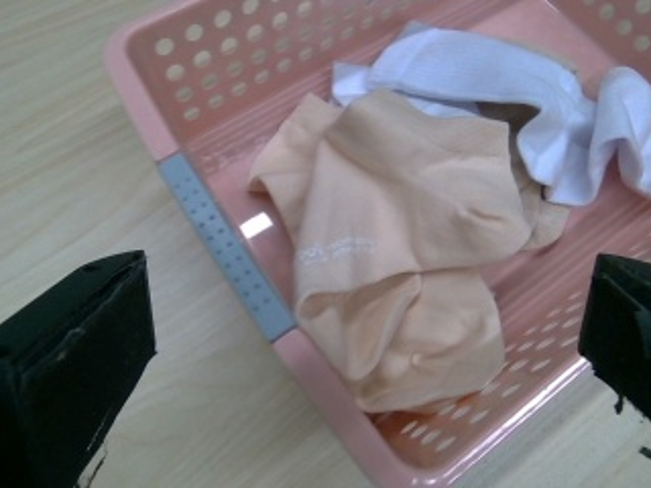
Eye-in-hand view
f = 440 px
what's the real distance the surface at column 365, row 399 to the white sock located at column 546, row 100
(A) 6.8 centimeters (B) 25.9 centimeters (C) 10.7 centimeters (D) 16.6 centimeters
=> (D) 16.6 centimeters
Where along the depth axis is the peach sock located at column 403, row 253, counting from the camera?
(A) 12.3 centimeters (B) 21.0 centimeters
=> (B) 21.0 centimeters
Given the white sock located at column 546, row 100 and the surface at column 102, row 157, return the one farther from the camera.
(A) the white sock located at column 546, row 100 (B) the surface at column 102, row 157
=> (B) the surface at column 102, row 157
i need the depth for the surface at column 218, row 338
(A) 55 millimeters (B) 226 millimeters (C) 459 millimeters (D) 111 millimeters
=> (B) 226 millimeters
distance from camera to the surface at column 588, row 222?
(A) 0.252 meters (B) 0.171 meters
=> (A) 0.252 meters
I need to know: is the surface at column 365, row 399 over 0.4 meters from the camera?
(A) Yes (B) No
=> (B) No
